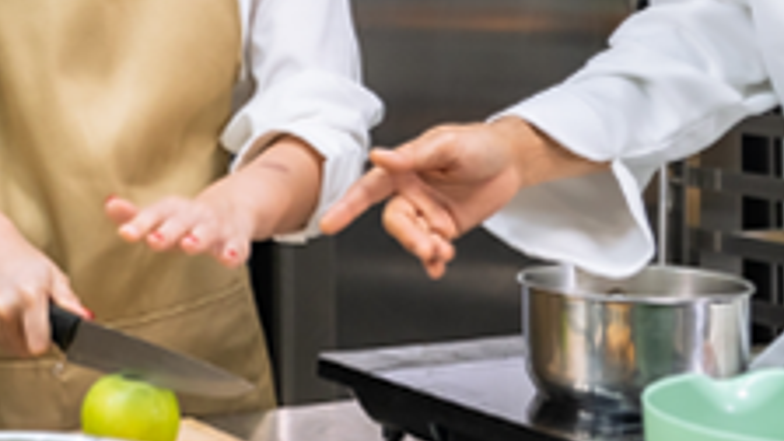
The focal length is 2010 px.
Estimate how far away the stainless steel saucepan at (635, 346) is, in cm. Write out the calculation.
Endpoints: (523, 337), (749, 337)
Physical span: about 15.5 cm
Span in pixels = 749 - 523 = 226 px
Depth = focal length * physical span / span in pixels = 2010 * 15.5 / 226 = 137.9 cm
